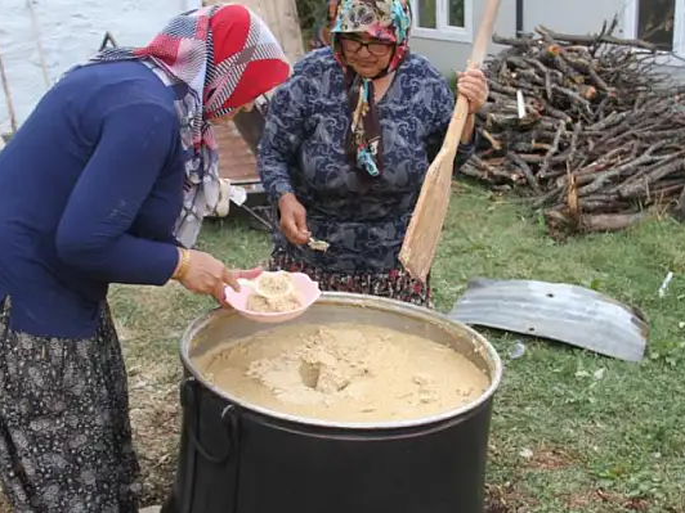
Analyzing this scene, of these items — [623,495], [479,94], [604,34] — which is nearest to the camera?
[479,94]

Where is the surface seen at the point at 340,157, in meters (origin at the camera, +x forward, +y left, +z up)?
(2.67, 0.01, 0.29)

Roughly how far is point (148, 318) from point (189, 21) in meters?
2.82

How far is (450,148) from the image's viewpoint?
2.57m

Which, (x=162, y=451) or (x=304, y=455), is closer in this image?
(x=304, y=455)

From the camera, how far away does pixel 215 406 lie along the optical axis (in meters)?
1.95

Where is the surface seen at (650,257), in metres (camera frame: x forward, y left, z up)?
(5.07, -1.71, -0.01)

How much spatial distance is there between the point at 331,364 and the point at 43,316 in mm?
718

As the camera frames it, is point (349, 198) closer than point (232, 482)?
No

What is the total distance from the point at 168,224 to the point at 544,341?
2564 mm

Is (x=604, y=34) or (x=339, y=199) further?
(x=604, y=34)

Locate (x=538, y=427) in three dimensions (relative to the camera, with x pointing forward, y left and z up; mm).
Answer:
(3490, -754, -659)

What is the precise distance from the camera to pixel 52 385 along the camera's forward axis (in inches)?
83.0

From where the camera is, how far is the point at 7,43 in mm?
6514

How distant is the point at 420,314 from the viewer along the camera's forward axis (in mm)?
2400

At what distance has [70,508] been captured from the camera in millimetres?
2245

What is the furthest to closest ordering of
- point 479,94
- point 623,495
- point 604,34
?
point 604,34 > point 623,495 > point 479,94

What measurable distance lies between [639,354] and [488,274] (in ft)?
4.21

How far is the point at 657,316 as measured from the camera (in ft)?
14.3

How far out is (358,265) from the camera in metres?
2.84

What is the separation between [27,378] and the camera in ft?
6.82

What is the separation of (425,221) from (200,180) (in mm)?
714

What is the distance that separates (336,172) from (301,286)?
52 centimetres
